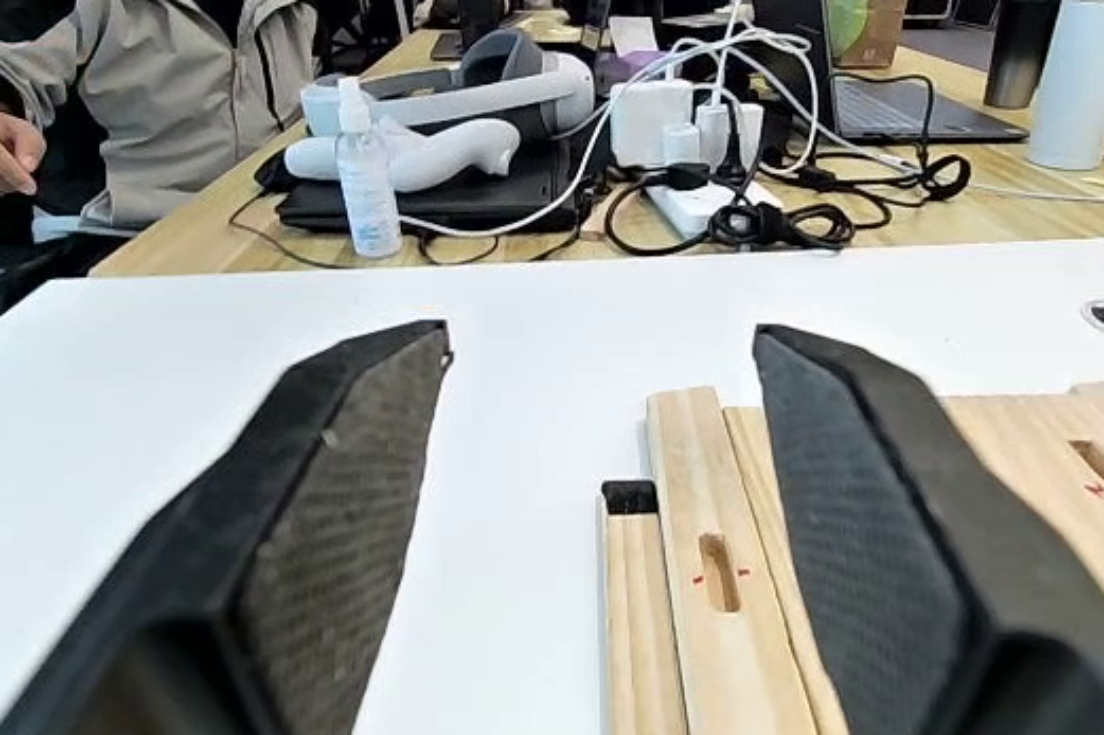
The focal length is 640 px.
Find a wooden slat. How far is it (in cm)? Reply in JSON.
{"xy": [755, 733], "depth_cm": 18.0}
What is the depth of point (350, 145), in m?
0.469
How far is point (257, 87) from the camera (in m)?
0.935
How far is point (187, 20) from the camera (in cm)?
86.3
